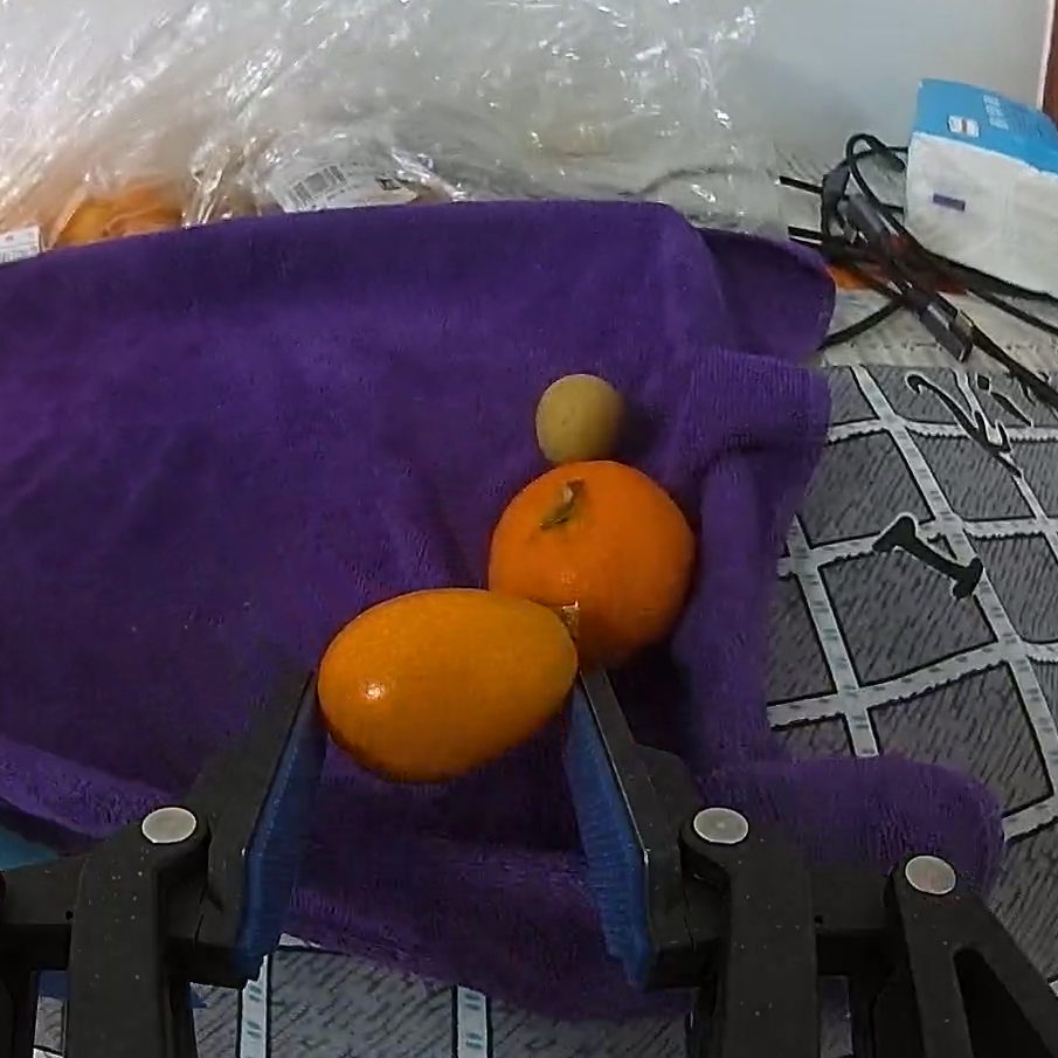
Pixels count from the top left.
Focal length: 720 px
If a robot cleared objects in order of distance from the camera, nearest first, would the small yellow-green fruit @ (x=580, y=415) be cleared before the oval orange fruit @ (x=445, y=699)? No.
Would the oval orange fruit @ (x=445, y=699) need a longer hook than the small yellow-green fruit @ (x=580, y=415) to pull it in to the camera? No.
